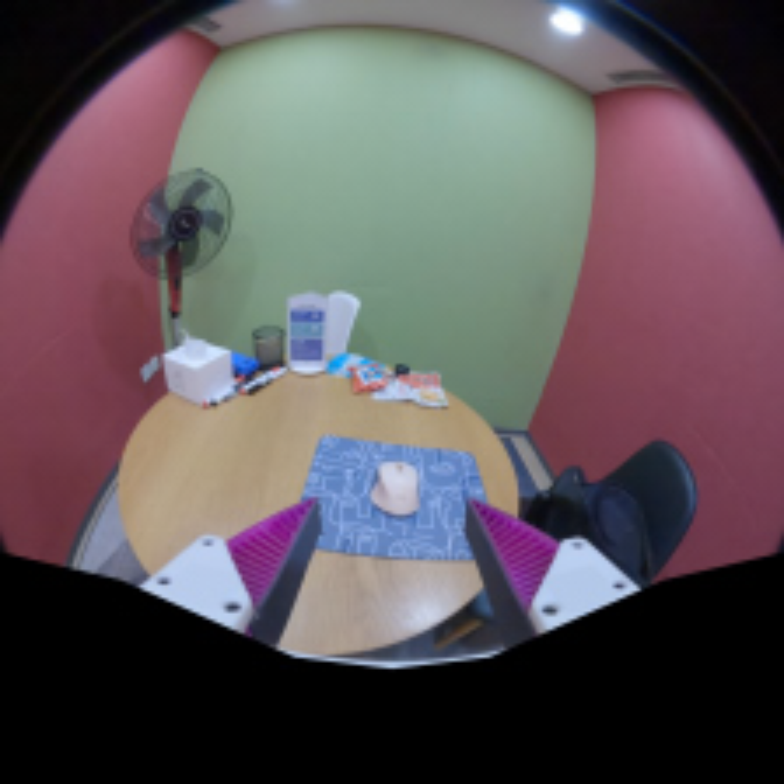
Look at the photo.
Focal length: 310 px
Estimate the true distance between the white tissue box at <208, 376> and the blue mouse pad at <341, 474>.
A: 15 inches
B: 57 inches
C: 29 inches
A
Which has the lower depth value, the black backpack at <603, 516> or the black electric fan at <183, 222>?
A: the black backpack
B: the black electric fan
A
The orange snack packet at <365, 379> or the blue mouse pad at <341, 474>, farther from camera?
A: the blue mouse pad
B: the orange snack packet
B
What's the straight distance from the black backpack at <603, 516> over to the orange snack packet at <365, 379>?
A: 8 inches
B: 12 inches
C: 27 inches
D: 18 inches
C
